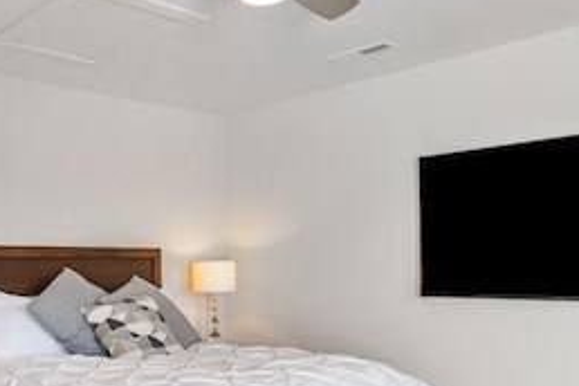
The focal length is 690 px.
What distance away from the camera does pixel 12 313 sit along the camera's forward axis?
3.80m

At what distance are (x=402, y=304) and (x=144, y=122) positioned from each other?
2.25m

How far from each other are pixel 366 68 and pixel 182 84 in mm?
1188

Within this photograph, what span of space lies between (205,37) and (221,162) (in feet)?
6.40

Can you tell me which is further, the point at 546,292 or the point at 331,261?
the point at 331,261

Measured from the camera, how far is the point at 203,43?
394 centimetres

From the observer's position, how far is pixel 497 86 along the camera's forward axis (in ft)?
14.0

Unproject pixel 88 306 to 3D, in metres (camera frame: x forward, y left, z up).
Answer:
(4.00, 1.21, -0.68)

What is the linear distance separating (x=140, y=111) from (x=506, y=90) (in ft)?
8.02

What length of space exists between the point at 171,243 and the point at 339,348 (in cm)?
149

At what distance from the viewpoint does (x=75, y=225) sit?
15.0 ft

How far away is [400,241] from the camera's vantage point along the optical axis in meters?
4.57

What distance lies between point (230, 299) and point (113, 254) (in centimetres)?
121

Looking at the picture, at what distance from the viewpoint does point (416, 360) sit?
4.43 meters

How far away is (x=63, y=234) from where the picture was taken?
14.7 feet

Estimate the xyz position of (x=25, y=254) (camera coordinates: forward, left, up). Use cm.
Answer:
(418, 168, -39)

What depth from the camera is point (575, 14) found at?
3861 millimetres

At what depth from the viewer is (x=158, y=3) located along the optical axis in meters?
3.32

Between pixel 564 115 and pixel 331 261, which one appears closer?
pixel 564 115

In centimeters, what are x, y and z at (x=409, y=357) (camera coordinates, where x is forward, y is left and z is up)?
(446, -73, -105)

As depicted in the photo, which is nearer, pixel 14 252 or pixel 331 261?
pixel 14 252
